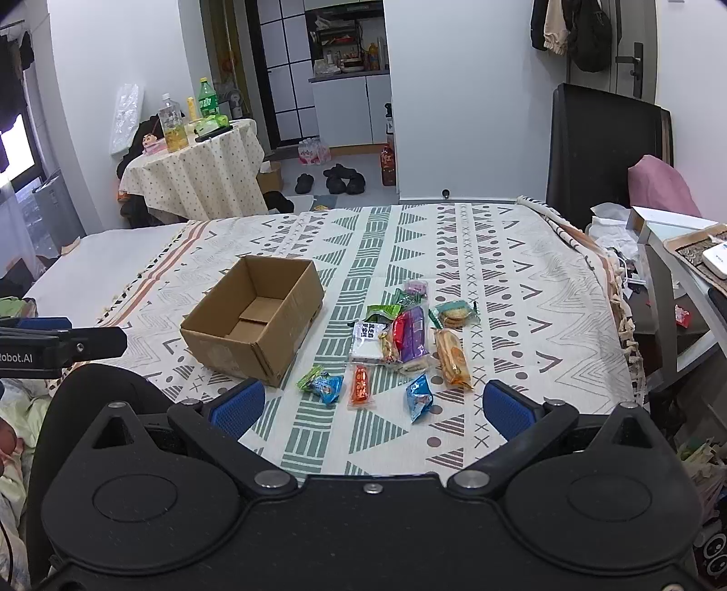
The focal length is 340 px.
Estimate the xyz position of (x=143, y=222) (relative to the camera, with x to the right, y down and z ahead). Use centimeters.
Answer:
(-124.2, -41.2, 149.1)

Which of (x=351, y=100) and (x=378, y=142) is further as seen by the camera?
(x=378, y=142)

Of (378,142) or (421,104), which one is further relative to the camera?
(378,142)

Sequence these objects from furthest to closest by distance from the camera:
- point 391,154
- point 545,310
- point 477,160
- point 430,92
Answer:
point 391,154
point 477,160
point 430,92
point 545,310

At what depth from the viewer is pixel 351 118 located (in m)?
2.727

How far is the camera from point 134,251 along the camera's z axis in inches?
37.15

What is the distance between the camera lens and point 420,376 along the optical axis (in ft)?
1.454

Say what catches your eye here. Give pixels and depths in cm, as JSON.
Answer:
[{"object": "whole blue packet", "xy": [419, 397], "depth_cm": 41.8}]

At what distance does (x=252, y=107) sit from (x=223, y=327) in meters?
3.497

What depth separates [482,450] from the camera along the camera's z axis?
0.380m

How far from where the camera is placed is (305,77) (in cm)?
290.5

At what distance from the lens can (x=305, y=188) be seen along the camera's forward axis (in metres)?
2.326

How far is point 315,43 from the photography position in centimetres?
262.2

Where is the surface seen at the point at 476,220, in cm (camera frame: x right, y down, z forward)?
(26.0, -19.6, 80.8)

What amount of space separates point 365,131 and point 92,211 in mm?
2308

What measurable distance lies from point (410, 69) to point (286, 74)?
2194 millimetres

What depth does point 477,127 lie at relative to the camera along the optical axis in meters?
1.560

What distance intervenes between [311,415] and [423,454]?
16.3 centimetres
